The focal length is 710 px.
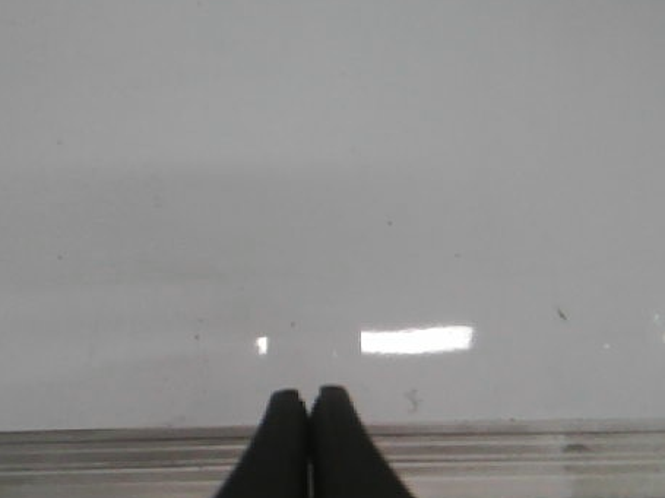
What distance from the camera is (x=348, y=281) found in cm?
17.1

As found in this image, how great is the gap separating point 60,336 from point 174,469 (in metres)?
0.04

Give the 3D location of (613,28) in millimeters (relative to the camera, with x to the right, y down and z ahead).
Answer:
(68, -54, 178)

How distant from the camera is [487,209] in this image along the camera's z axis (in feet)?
0.57

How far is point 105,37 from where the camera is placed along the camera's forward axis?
17.2 cm

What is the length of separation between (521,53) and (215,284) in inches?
3.66

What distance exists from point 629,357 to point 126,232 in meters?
0.12

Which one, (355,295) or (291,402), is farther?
(355,295)

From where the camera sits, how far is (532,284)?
17.3 cm

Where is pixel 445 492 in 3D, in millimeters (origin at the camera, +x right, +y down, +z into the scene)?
(25, 55, 163)

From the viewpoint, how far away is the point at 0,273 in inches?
6.57

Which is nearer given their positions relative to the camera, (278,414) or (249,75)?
(278,414)

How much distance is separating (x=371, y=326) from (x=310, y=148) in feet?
0.15

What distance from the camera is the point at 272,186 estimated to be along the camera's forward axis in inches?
6.76

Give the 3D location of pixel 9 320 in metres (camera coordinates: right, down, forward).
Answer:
(-0.076, 0.017, 0.166)

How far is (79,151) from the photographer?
170 mm

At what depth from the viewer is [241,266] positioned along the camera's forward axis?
17.0cm

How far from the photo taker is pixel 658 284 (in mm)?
174

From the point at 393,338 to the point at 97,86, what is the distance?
93 mm

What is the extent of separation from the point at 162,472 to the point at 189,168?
0.07m
